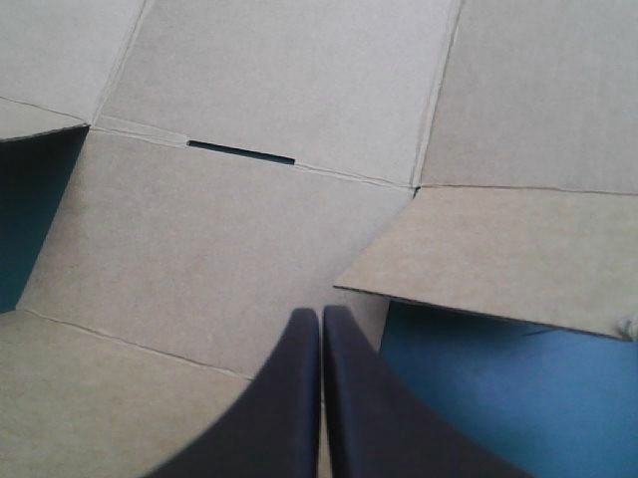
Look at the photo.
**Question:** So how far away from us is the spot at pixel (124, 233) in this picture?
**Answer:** 23.6 centimetres.

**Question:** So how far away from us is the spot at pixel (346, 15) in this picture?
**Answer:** 25.1 centimetres.

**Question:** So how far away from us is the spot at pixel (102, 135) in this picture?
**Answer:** 25.6 centimetres.

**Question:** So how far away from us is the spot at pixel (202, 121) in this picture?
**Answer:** 24.7 centimetres.

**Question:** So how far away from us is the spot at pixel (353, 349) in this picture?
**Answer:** 9.4 centimetres.

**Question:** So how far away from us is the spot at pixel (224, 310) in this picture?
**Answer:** 21.6 centimetres.

